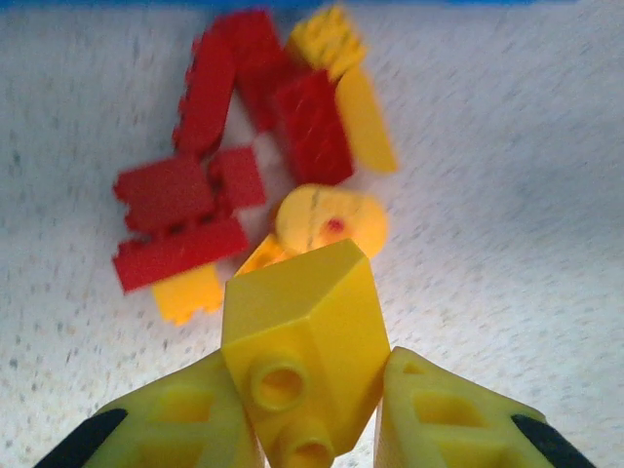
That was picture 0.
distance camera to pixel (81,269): 201 mm
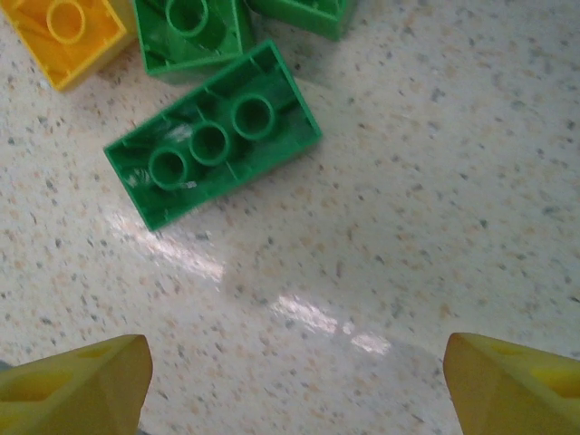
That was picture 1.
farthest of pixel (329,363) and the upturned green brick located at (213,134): pixel (329,363)
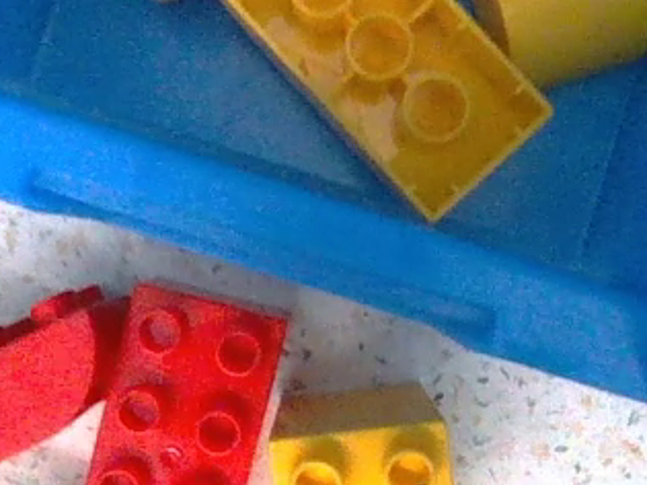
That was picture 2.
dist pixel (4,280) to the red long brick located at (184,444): 57 mm
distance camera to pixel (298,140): 175 mm
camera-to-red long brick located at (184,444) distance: 159 mm
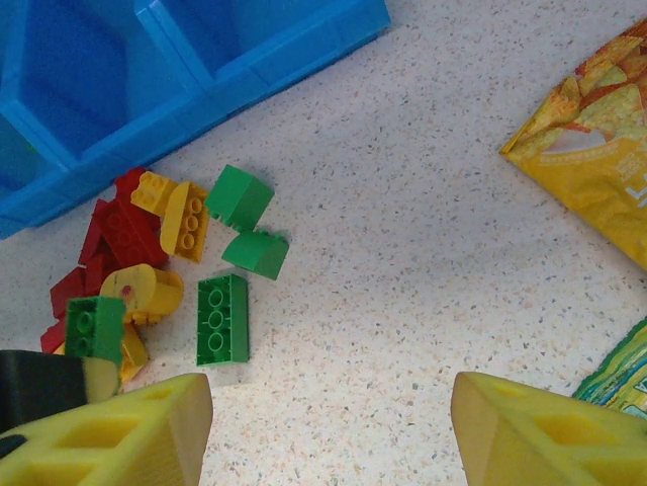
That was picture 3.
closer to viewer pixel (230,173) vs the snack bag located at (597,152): the snack bag located at (597,152)
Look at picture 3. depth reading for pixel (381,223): 279 mm
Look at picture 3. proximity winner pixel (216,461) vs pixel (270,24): pixel (216,461)
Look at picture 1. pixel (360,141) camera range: 123 mm
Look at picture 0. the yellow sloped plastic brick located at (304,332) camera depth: 69 mm
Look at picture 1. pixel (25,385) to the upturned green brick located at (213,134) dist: 79 mm
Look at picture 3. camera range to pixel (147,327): 340 mm
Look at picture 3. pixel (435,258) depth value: 256 mm
